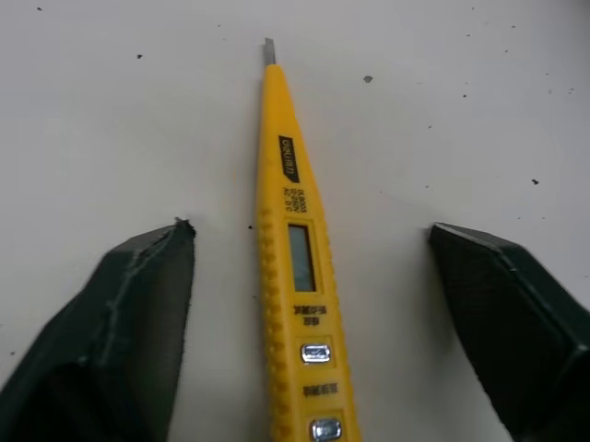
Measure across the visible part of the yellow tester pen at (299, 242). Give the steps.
Actual size ≈ 1.9 cm
Edge pixels: (257, 250), (327, 238)
Size in pixels = sqrt((327 - 257)^2 + (250 - 238)^2) = 71 px
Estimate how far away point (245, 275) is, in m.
0.095
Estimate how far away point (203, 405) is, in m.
0.083
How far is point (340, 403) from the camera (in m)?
0.076
